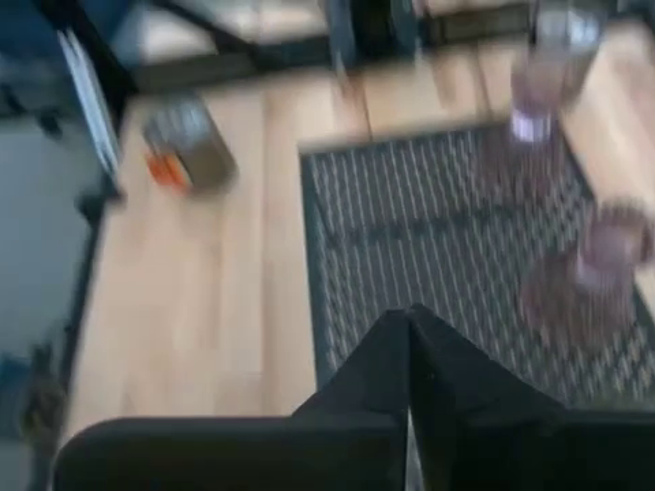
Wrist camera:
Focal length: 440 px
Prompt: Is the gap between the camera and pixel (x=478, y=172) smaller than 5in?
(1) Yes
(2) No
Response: (2)

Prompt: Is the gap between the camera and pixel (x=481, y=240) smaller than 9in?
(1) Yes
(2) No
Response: (2)

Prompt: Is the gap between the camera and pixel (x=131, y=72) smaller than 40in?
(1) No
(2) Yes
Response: (2)

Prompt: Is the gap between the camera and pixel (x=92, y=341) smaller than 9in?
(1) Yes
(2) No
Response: (2)

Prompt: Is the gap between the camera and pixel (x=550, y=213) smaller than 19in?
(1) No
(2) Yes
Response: (2)

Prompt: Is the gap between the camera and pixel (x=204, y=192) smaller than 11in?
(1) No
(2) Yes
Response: (1)

